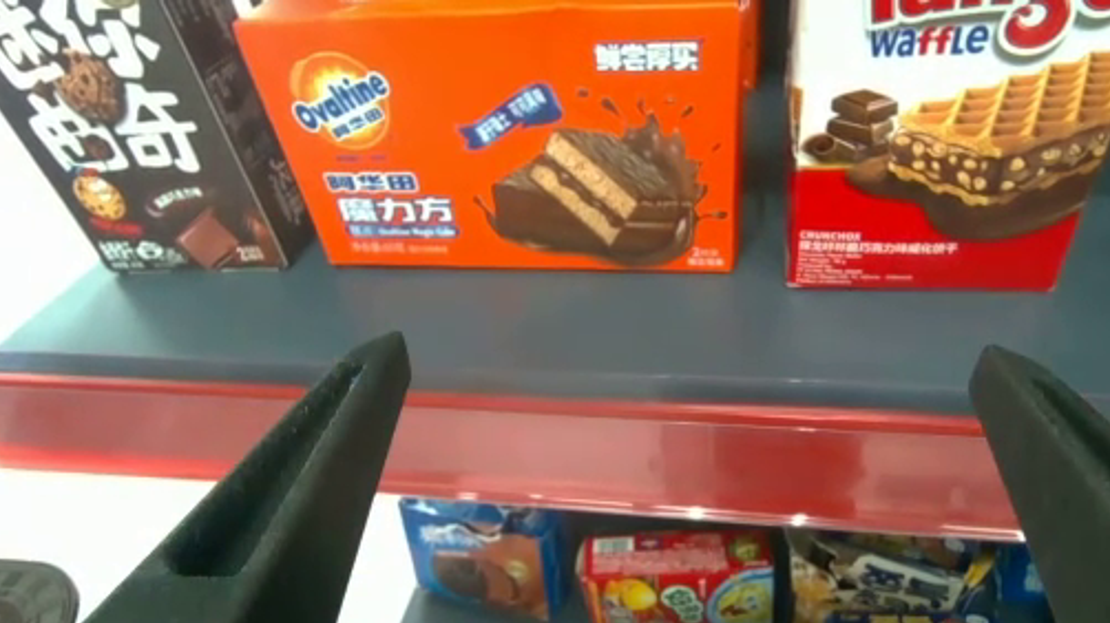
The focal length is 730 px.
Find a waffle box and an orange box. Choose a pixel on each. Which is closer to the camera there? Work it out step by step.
Waffle box: at (958, 96), depth ≈ 22.0 cm
Orange box: at (507, 129), depth ≈ 25.6 cm
Depths: 22.0 < 25.6
Answer: waffle box
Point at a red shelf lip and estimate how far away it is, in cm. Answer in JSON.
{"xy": [768, 465], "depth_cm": 24.3}
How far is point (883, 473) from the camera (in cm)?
23.8
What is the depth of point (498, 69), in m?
0.24
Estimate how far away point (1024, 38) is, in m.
0.21
